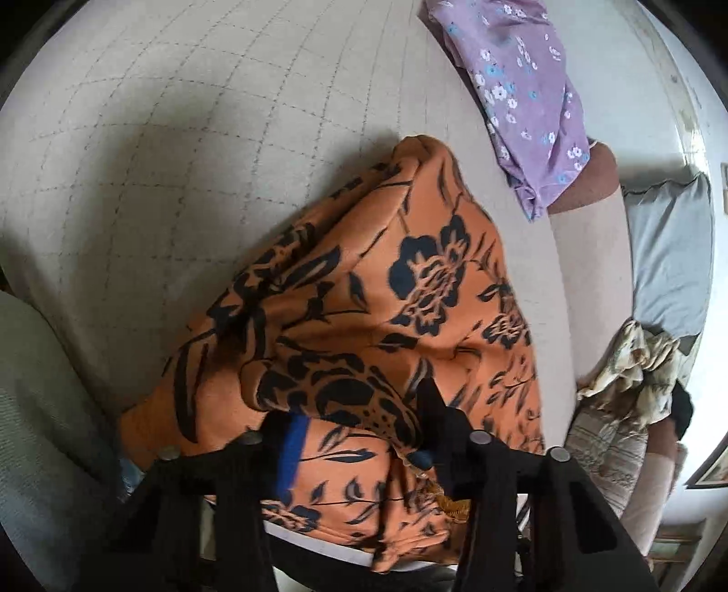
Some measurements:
> Which sits closer to the camera, pixel (415, 116) or pixel (566, 334), in this frame?
Pixel (415, 116)
> Which sits closer to the camera, pixel (228, 201) or pixel (522, 239), in this frame?
Pixel (228, 201)
> Which sits closer to the camera, pixel (451, 416) or pixel (326, 317), in this frame?
Pixel (451, 416)
